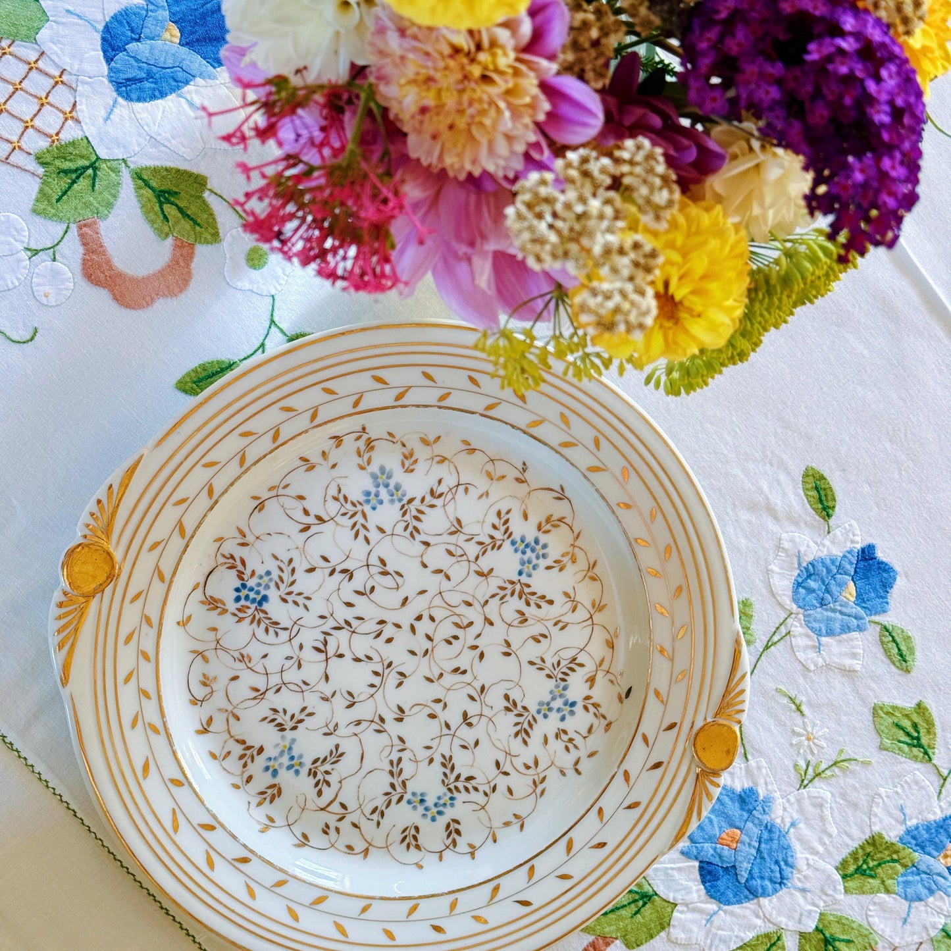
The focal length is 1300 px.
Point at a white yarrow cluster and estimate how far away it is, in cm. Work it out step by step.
Location: (599, 229)
Endpoints: (588, 147), (613, 332)
Span in the image = √((613 − 588)² + (332 − 147)²) = 187 px
Actual span ≈ 5.4 cm
Distance = focal length × actual span / span in the image = 1300 × 5.4 / 187 = 37.5 cm
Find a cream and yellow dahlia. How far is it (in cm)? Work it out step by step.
Location: (461, 92)
Endpoints: (370, 39), (536, 136)
Span in the image = √((536 − 370)² + (136 − 39)²) = 192 px
Actual span ≈ 5.6 cm
Distance = focal length × actual span / span in the image = 1300 × 5.6 / 192 = 37.9 cm
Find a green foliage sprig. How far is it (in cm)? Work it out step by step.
Location: (764, 314)
Endpoints: (495, 371), (855, 265)
Span in the image = √((855 − 495)² + (371 − 265)²) = 375 px
Actual span ≈ 12.6 cm
Distance = focal length × actual span / span in the image = 1300 × 12.6 / 375 = 43.7 cm
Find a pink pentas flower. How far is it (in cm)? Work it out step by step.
Location: (322, 183)
Endpoints: (282, 77), (365, 290)
Span in the image = √((365 − 282)² + (290 − 77)²) = 229 px
Actual span ≈ 7.1 cm
Distance = focal length × actual span / span in the image = 1300 × 7.1 / 229 = 40.3 cm
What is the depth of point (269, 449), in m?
0.543
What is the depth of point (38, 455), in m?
0.569
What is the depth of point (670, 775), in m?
0.553
